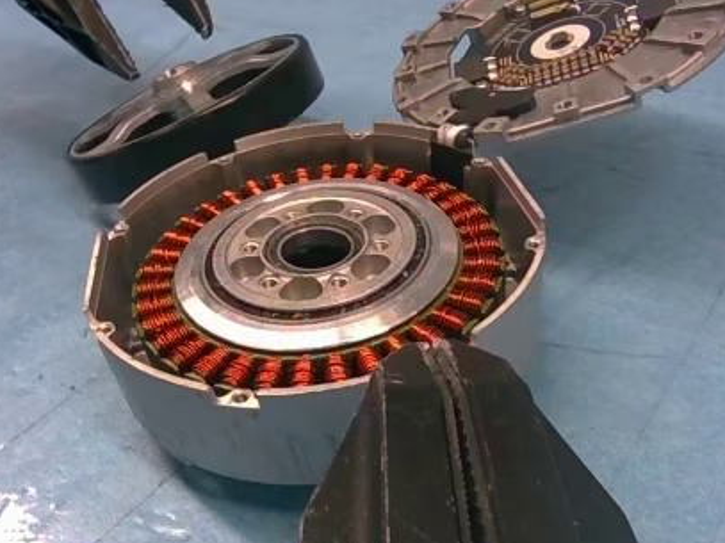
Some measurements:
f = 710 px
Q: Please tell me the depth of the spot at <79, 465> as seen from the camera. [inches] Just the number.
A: 5.9
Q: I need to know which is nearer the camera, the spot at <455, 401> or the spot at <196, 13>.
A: spot at <455, 401>
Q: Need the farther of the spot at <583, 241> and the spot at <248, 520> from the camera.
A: spot at <583, 241>
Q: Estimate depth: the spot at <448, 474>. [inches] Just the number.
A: 2.7
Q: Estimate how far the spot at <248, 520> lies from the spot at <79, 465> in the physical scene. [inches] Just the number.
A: 1.6
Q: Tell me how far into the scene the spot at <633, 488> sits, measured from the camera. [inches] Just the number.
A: 5.2
